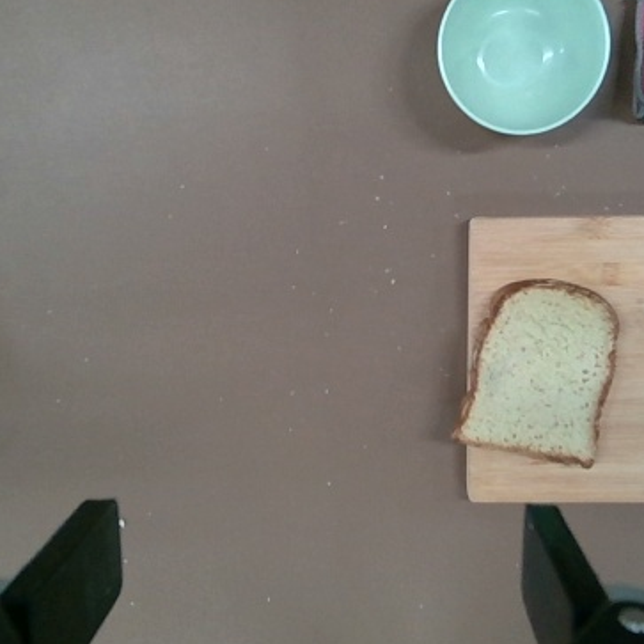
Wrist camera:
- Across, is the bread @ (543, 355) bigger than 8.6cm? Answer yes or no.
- Yes
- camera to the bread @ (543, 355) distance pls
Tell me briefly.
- The distance from the camera to the bread @ (543, 355) is 53.3cm.
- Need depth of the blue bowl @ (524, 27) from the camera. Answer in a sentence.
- By my estimate, the blue bowl @ (524, 27) is 50.7cm from the camera.
